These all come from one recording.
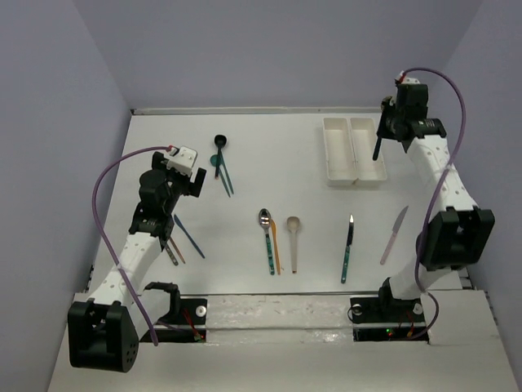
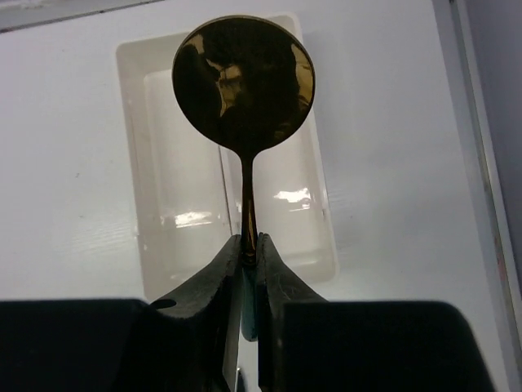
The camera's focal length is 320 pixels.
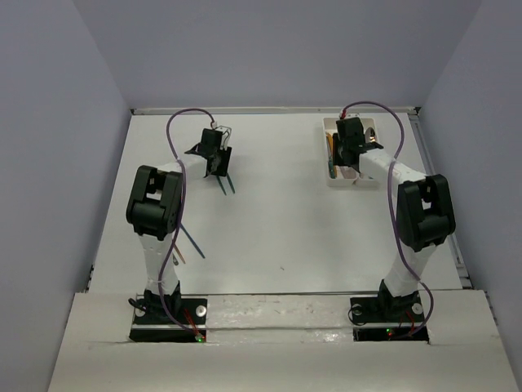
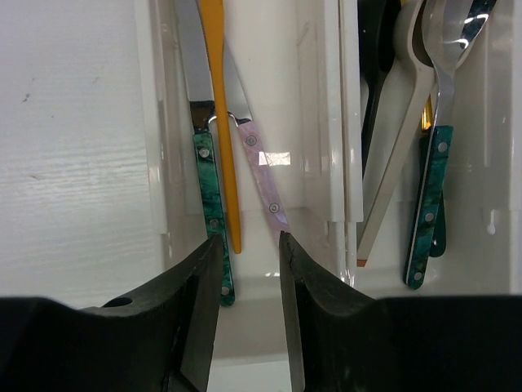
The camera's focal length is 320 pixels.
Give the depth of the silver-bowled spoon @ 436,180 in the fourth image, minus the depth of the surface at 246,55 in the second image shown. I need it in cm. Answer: 10.4 cm
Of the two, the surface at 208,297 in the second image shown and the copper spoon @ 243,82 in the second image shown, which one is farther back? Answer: The copper spoon @ 243,82 in the second image shown
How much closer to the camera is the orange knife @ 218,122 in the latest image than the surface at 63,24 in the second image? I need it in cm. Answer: 18.6 cm
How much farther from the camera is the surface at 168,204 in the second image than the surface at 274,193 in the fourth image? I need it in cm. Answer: 15.9 cm
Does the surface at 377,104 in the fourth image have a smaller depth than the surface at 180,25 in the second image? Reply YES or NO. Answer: YES
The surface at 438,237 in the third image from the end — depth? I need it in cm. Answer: 36.2 cm
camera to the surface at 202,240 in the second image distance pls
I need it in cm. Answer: 37.1 cm
